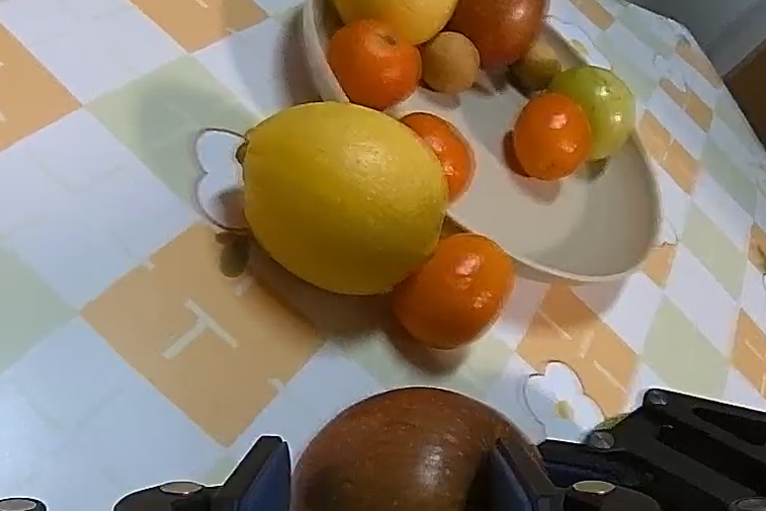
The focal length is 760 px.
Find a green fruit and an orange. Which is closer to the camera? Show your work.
Green fruit: pixel (593, 88), depth ≈ 35.1 cm
Orange: pixel (452, 299), depth ≈ 23.9 cm
Compare the depths: 23.9 < 35.1
Closer to the camera: orange
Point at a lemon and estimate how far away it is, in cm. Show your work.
Pixel: (340, 184)
Endpoints: (243, 178), (442, 218)
Size in the image = sqrt((442 - 243)^2 + (218 - 178)^2) = 203 px
Actual size ≈ 6.0 cm
Distance = focal length * actual size / size in the image = 760 * 6.0 / 203 = 22.5 cm
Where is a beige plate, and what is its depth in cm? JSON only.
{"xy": [588, 226], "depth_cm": 35.1}
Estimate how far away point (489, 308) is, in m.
0.246
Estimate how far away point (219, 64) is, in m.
0.277
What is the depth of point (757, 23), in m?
1.317
